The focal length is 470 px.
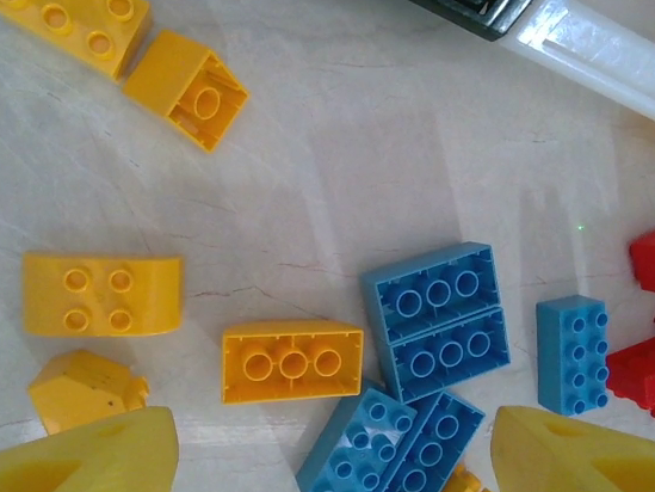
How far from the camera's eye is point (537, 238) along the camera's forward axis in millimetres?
265

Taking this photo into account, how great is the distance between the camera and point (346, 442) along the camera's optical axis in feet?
0.73

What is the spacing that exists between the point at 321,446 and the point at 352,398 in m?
0.03

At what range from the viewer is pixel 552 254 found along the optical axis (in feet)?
0.88

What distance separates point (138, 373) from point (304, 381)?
0.08 meters

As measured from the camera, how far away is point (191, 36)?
202 millimetres

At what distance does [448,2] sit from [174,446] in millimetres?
193

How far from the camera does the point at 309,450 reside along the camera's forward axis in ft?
0.79

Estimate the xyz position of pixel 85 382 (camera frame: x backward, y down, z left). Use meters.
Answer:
(-0.178, 0.052, 0.093)

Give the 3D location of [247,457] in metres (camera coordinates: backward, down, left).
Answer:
(-0.231, 0.106, 0.040)

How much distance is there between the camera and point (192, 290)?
0.21 metres

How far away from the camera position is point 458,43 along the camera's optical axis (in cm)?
23.7

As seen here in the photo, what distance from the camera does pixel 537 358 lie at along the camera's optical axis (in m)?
0.27

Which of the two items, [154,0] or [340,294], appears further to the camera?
[340,294]

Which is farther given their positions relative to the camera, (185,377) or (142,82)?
(185,377)

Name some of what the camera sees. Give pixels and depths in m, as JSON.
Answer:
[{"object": "yellow lego", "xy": [292, 361], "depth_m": 0.215}]

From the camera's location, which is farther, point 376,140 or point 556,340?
point 556,340

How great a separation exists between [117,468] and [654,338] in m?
0.33
